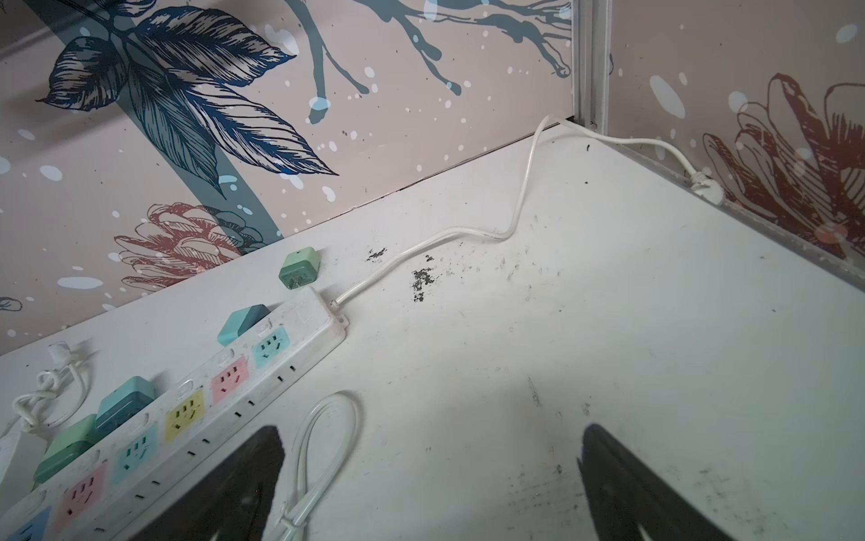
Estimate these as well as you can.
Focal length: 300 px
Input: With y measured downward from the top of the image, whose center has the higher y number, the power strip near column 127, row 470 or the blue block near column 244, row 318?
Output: the power strip
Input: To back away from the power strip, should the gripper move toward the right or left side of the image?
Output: right
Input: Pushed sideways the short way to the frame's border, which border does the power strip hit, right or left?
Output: left
